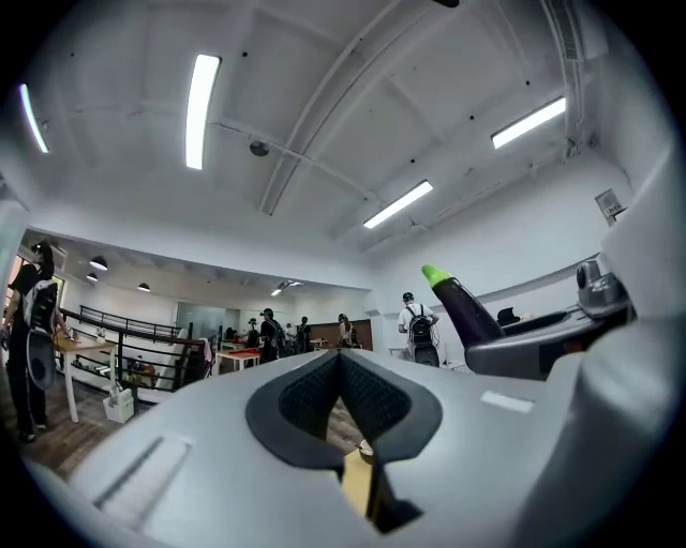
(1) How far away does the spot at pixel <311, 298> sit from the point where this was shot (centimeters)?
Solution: 593.6 centimeters.
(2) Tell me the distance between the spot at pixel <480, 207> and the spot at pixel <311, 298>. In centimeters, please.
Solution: 564.1 centimeters.
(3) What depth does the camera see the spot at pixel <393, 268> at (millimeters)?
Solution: 3949 millimeters.
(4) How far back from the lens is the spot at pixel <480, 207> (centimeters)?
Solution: 247.8 centimeters.
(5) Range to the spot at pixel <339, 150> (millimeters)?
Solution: 2056 millimeters.
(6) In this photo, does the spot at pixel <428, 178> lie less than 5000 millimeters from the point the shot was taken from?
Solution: Yes.
